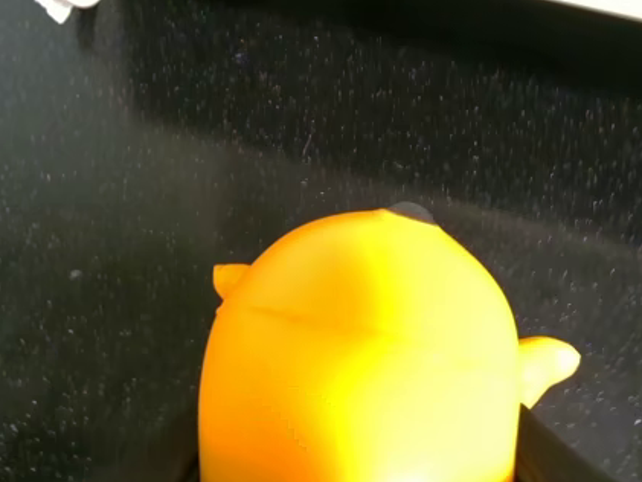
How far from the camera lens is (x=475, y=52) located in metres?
0.271

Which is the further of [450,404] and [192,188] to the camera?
[192,188]

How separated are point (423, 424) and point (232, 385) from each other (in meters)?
0.027

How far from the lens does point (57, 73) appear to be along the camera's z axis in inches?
10.61

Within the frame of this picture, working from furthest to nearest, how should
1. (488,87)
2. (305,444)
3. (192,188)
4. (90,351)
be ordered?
(488,87) → (192,188) → (90,351) → (305,444)

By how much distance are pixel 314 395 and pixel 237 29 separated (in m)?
0.262

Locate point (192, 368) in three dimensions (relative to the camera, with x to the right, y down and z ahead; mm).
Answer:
(-53, 53, 205)

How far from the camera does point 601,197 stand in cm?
23.5

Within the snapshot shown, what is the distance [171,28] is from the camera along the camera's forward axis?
0.282 m

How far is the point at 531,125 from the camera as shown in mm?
251

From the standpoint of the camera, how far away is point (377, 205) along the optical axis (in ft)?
0.772

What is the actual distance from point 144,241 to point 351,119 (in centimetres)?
11.9

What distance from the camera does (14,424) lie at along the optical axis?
196 mm

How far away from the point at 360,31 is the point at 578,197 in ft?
0.485

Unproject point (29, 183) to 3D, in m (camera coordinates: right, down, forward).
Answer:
(-0.142, -0.028, 0.241)

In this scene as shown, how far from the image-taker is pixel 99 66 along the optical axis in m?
0.271

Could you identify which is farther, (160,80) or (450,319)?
(160,80)

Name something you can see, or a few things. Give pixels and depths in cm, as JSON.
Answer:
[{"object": "orange toy", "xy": [359, 362], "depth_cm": 6.6}]
